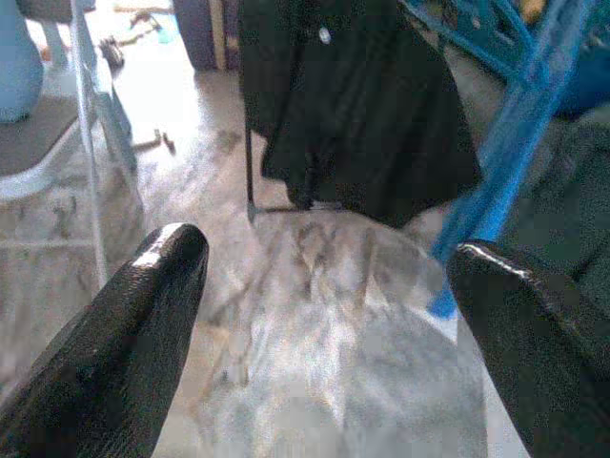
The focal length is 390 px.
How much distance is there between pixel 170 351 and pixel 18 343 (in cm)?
104.1

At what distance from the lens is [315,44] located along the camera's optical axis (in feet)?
1.732

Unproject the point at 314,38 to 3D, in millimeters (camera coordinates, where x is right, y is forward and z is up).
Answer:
(5, 524, 255)

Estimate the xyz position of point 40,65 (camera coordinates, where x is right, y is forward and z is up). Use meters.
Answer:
(-0.550, 0.789, 0.330)

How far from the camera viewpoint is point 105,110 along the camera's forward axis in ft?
3.814

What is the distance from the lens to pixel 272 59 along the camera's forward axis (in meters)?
0.557

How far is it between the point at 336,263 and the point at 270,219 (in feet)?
0.858

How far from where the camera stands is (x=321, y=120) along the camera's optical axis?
596 millimetres

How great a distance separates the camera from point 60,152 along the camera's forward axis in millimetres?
763

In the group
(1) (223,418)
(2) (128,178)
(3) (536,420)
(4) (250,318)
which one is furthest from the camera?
(2) (128,178)

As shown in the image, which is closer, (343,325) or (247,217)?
(343,325)

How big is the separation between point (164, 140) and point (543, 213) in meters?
1.285

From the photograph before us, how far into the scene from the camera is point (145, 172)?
52.84 inches

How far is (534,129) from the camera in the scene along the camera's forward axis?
0.608m

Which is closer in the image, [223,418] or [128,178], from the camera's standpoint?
[223,418]

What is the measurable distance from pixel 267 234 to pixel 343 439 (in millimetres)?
596

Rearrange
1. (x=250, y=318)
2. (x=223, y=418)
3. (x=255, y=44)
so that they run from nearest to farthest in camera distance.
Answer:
(x=255, y=44), (x=223, y=418), (x=250, y=318)

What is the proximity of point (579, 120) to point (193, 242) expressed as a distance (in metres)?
1.017

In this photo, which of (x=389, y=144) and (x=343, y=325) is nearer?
(x=389, y=144)

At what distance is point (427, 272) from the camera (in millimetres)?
1108

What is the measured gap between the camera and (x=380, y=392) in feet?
2.817

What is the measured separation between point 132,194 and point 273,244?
479mm

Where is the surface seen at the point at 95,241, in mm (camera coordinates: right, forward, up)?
(-504, 910, -33)
